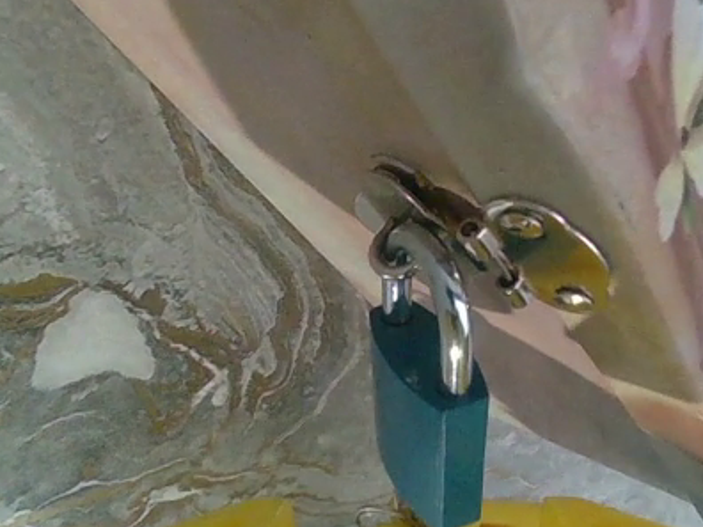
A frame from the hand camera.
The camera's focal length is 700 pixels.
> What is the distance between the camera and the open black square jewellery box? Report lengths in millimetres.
Not in the image
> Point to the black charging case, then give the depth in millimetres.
Black charging case not found
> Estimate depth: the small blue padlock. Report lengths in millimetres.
86
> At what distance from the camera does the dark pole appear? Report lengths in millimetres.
No dark pole in this image
